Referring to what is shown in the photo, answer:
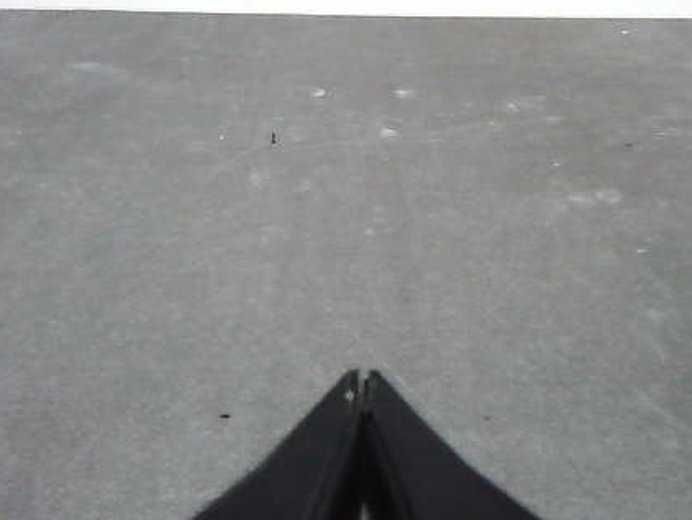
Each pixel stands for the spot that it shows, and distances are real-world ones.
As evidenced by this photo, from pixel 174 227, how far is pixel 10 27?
0.379 metres

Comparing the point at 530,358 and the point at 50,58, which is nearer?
the point at 530,358

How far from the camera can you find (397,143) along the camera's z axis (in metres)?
0.477

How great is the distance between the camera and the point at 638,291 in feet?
1.147

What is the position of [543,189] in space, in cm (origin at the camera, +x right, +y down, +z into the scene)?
(11.5, -4.1, 42.9)

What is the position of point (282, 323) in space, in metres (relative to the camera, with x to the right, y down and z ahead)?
(-0.028, 0.028, 0.326)

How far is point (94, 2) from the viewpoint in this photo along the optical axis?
27.32 inches

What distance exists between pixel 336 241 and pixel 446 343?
0.300 ft

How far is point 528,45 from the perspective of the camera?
637 mm

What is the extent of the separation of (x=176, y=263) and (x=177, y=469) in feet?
0.417

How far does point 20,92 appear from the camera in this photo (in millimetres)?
533

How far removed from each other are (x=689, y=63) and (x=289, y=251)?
1.377 ft

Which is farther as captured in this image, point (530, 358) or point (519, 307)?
point (519, 307)

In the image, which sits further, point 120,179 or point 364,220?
point 120,179

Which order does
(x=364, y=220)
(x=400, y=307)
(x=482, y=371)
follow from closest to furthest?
(x=482, y=371), (x=400, y=307), (x=364, y=220)

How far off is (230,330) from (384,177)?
158 millimetres

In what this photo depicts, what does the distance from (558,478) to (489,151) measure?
25.6 cm

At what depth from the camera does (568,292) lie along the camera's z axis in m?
0.348

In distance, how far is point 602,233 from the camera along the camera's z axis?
39.1cm

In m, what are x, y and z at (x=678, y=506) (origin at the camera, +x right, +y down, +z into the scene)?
(0.111, 0.083, 0.251)

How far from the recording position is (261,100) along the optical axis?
1.736ft

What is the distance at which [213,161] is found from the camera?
0.453m

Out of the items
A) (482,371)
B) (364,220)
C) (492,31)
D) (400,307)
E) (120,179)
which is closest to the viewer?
(482,371)
